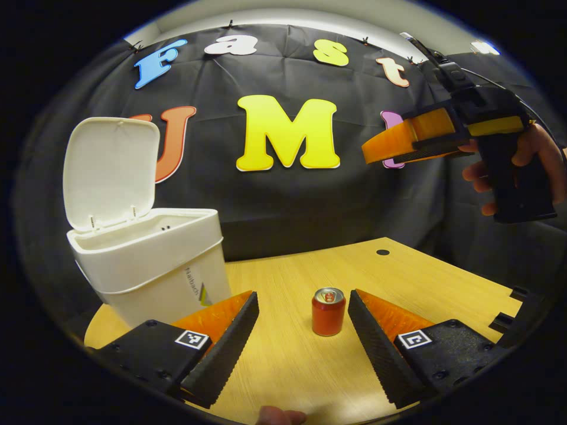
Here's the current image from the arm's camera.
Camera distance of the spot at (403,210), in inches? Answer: 28.1 in
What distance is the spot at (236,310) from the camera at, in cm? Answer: 11.2 cm
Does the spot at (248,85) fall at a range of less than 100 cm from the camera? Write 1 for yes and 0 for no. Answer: 1
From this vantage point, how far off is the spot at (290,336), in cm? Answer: 29.6 cm
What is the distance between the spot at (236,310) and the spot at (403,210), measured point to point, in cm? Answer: 82.6 cm
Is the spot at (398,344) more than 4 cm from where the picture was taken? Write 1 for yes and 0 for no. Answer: 1
